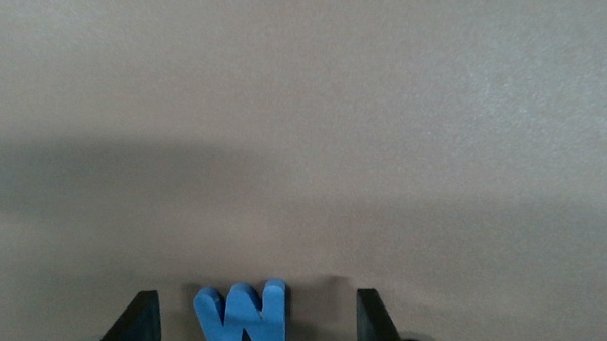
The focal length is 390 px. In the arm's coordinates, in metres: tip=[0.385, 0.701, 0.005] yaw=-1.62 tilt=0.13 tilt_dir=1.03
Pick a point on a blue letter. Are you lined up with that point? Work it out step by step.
Blue letter: at (263, 320)
Going straight down, the gripper lands at: (258, 299)
Gap right in the image ≈ 0.002 m
Gap up in the image ≈ -0.008 m
Image right, in the arm's axes = (cos(yaw), sin(yaw)) = (cos(-1.62), sin(-1.62)) = (-0.049, -0.999)
Image up, in the arm's axes = (-sin(yaw), cos(yaw)) = (0.999, -0.049)
Move = gap right × image right + gap up × image up = 0.002 × (-0.049, -0.999) + (-0.008) × (0.999, -0.049) = (-0.008, -0.002) m
Goal = tip + move = (0.385, 0.701) + (-0.008, -0.002) = (0.377, 0.699) m
Length of the move = √((-0.008)² + (-0.002)²) = 0.008 m
Lined up (within 0.02 m)? 0.008 < 0.02, so yes
